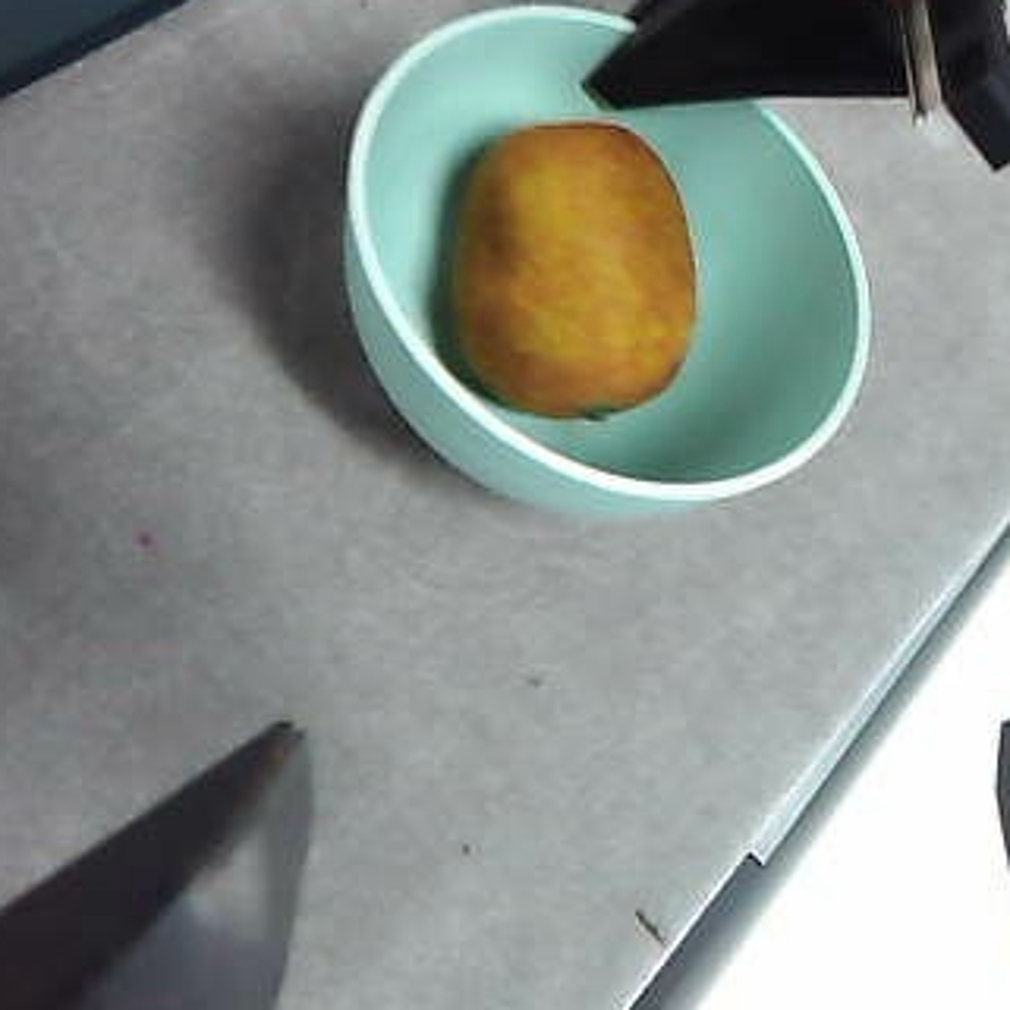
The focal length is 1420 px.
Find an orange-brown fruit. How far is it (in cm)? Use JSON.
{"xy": [571, 262], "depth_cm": 32.1}
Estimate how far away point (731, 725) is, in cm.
34.8
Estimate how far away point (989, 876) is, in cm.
36.0
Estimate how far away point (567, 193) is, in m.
0.33
